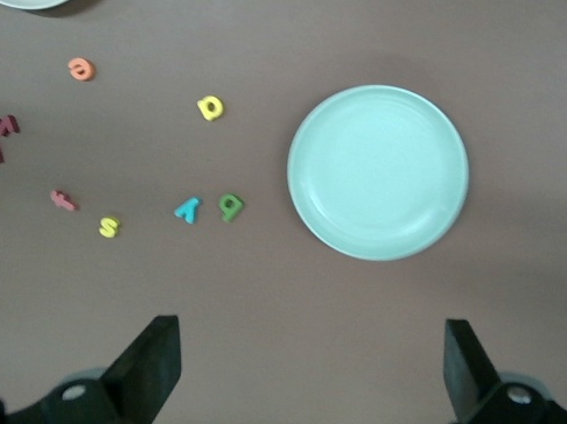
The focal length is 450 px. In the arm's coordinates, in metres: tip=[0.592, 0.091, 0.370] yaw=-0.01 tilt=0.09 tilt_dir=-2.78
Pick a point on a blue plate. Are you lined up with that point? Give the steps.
Blue plate: pixel (378, 157)
Spot straight below the gripper: (360, 169)
Offset right in the image ≈ 0.020 m
Offset up in the image ≈ 0.014 m
Image right, in the arm's axes = (cos(yaw), sin(yaw)) = (cos(-0.01), sin(-0.01)) = (1.000, -0.010)
Image up, in the arm's axes = (-sin(yaw), cos(yaw)) = (0.010, 1.000)
Move = offset right · image right + offset up · image up = 0.020 · (1.000, -0.010) + 0.014 · (0.010, 1.000) = (0.020, 0.014) m
Goal = tip + move = (0.592, 0.091) + (0.020, 0.014) = (0.612, 0.105) m
Length of the move = √(0.020² + 0.014²) = 0.024 m
Lined up (within 0.02 m)? 0.024 ≥ 0.02, so no
